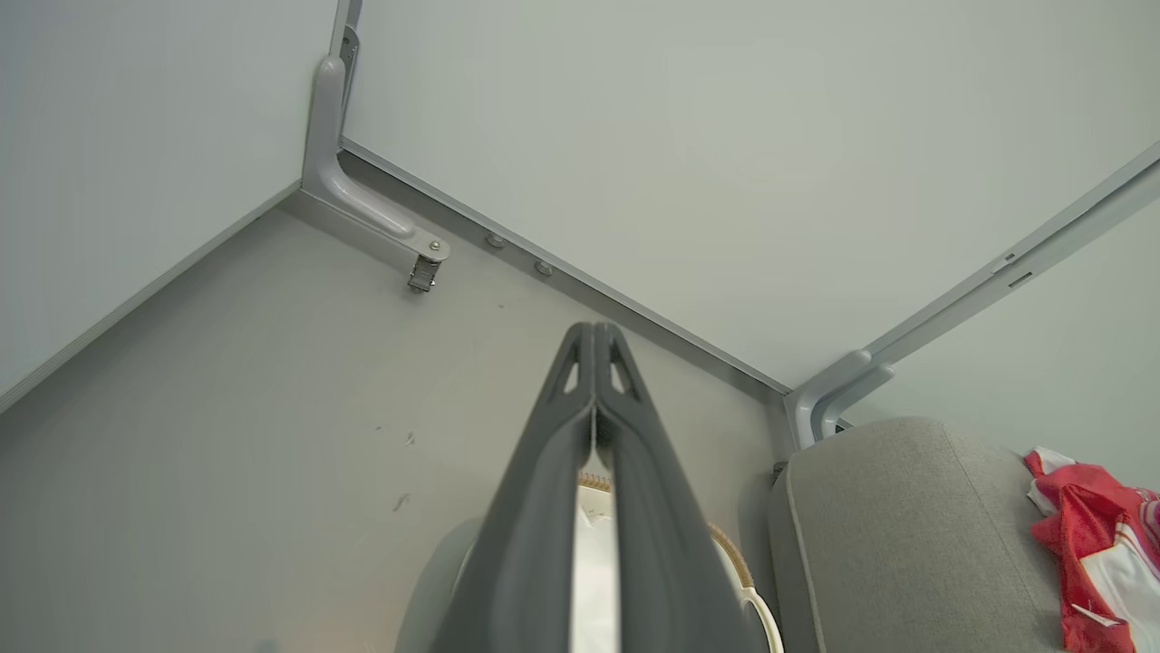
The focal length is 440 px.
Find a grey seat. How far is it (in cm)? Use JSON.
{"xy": [916, 570], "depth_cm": 46.1}
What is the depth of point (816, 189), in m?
0.634
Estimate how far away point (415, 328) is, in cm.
64.0
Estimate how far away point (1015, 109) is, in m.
0.526
